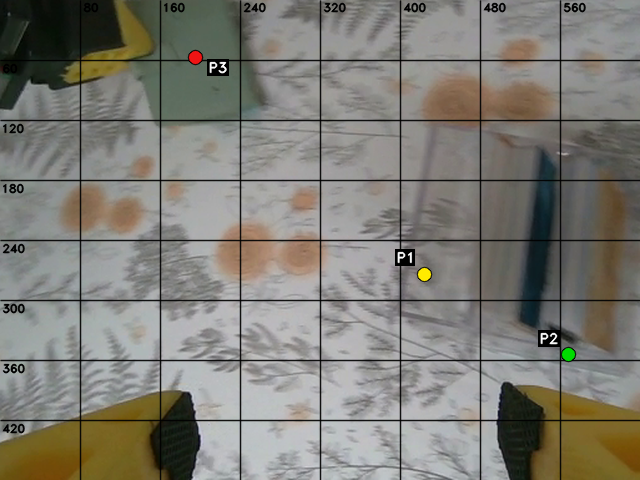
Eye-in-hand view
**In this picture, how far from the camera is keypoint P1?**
29.4 cm

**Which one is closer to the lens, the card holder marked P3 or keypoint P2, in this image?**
keypoint P2

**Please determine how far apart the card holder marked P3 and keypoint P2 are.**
30.9 cm

